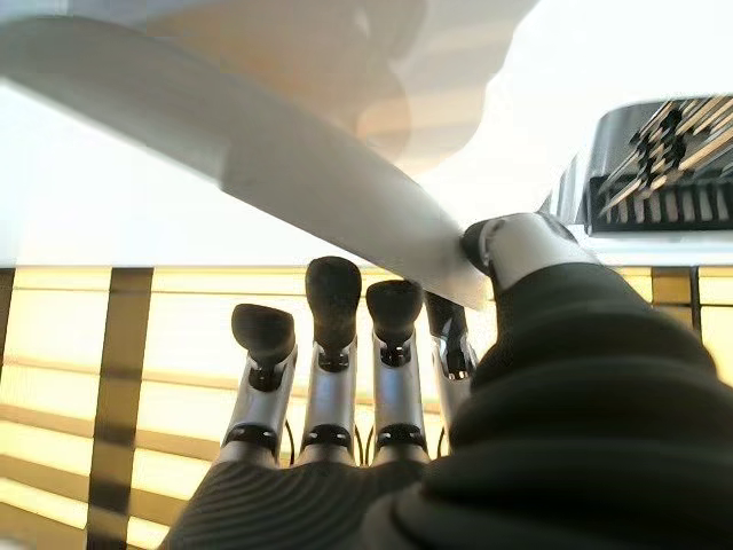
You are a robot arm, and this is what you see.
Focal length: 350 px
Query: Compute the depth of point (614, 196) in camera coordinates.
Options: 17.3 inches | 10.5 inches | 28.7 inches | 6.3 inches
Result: 17.3 inches
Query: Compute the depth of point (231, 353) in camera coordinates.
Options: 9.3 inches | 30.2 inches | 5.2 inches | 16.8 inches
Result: 30.2 inches
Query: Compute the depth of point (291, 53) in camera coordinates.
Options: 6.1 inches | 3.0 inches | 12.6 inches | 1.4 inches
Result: 6.1 inches
